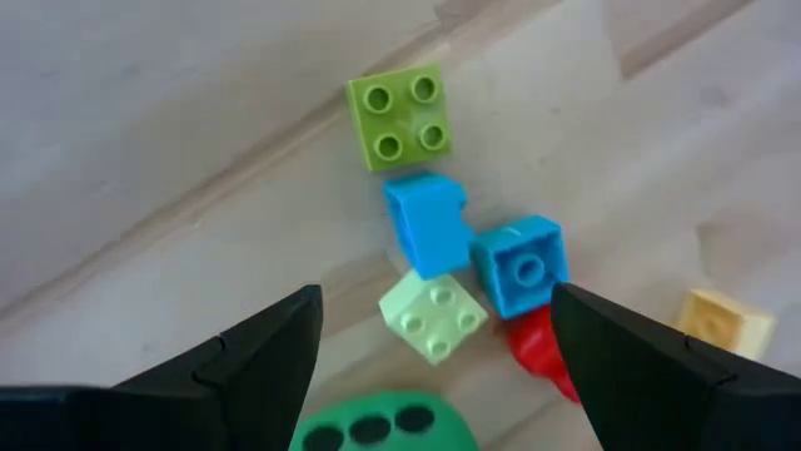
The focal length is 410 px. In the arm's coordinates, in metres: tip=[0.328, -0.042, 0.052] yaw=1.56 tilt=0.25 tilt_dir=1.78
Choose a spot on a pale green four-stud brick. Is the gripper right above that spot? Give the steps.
Pale green four-stud brick: at (432, 315)
Spot straight below the gripper: (408, 253)
Error right in the image ~ 0.012 m
Error up in the image ~ -0.031 m
Image right, in the arm's axes = (cos(yaw), sin(yaw)) = (cos(1.56), sin(1.56)) = (0.011, 1.000)
Image up, in the arm's axes = (-sin(yaw), cos(yaw)) = (-1.000, 0.011)
Move = error right * image right + error up * image up = 0.012 * (0.011, 1.000) + (-0.031) * (-1.000, 0.011) = (0.031, 0.012) m
Target = tip + move = (0.328, -0.042) + (0.031, 0.012) = (0.359, -0.030) m
Distance to move = sqrt(0.031**2 + 0.012**2) = 0.033 m
Lined up (within 0.02 m)? 0.033 >= 0.02, so no
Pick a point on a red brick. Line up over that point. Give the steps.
Red brick: at (541, 347)
Spot straight below the gripper: (408, 253)
Error right in the image ~ 0.061 m
Error up in the image ~ -0.050 m
Image right, in the arm's axes = (cos(yaw), sin(yaw)) = (cos(1.56), sin(1.56)) = (0.011, 1.000)
Image up, in the arm's axes = (-sin(yaw), cos(yaw)) = (-1.000, 0.011)
Move = error right * image right + error up * image up = 0.061 * (0.011, 1.000) + (-0.050) * (-1.000, 0.011) = (0.051, 0.060) m
Target = tip + move = (0.328, -0.042) + (0.051, 0.060) = (0.379, 0.018) m
Distance to move = sqrt(0.051**2 + 0.060**2) = 0.079 m
Lined up already (within 0.02 m)? 0.079 >= 0.02, so no
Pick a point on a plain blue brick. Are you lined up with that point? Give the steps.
Plain blue brick: at (424, 222)
Spot straight below the gripper: (408, 253)
Error right in the image ~ 0.005 m
Error up in the image ~ 0.011 m
Image right, in the arm's axes = (cos(yaw), sin(yaw)) = (cos(1.56), sin(1.56)) = (0.011, 1.000)
Image up, in the arm's axes = (-sin(yaw), cos(yaw)) = (-1.000, 0.011)
Move = error right * image right + error up * image up = 0.005 * (0.011, 1.000) + 0.011 * (-1.000, 0.011) = (-0.011, 0.005) m
Target = tip + move = (0.328, -0.042) + (-0.011, 0.005) = (0.317, -0.037) m
Distance to move = sqrt((-0.011)**2 + 0.005**2) = 0.012 m
Lined up (within 0.02 m)? 0.012 < 0.02, so yes
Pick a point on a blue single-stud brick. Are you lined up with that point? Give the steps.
Blue single-stud brick: at (522, 264)
Spot straight below the gripper: (408, 253)
Error right in the image ~ 0.052 m
Error up in the image ~ -0.014 m
Image right, in the arm's axes = (cos(yaw), sin(yaw)) = (cos(1.56), sin(1.56)) = (0.011, 1.000)
Image up, in the arm's axes = (-sin(yaw), cos(yaw)) = (-1.000, 0.011)
Move = error right * image right + error up * image up = 0.052 * (0.011, 1.000) + (-0.014) * (-1.000, 0.011) = (0.015, 0.052) m
Target = tip + move = (0.328, -0.042) + (0.015, 0.052) = (0.343, 0.010) m
Distance to move = sqrt(0.015**2 + 0.052**2) = 0.054 m
Lined up (within 0.02 m)? 0.054 >= 0.02, so no
